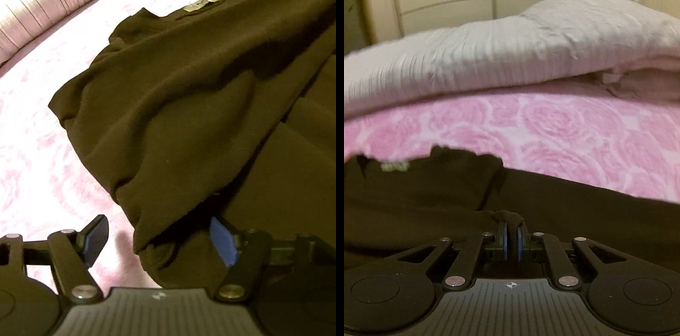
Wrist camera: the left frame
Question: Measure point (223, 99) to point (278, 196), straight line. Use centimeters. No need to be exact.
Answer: 7 centimeters

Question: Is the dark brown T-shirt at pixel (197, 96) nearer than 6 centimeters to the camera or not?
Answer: nope

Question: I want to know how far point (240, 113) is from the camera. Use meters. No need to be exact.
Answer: 0.15 meters

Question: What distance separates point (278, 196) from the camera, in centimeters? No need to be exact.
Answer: 14 centimeters

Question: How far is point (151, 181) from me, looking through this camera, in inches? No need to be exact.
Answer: 5 inches

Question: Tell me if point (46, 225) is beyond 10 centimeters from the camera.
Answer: yep

